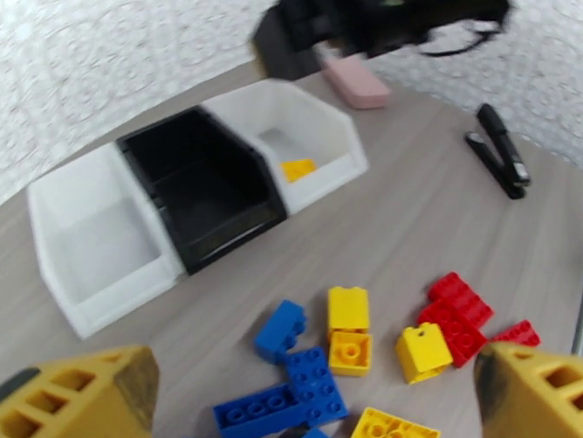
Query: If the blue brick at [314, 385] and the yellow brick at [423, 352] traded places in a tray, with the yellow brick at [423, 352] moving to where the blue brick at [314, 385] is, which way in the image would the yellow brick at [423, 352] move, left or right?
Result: left
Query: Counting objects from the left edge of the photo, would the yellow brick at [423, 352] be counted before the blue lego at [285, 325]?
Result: no
